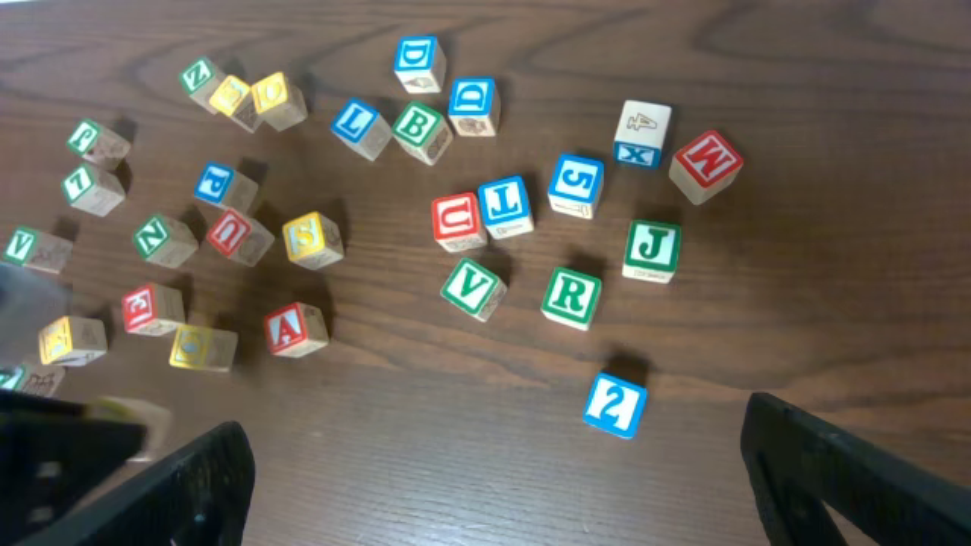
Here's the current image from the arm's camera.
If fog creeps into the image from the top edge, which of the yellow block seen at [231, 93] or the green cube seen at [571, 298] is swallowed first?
the yellow block

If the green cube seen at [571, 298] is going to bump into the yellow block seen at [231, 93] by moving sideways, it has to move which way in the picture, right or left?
left

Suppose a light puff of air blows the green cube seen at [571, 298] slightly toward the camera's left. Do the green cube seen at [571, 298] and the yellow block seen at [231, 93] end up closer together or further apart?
closer together

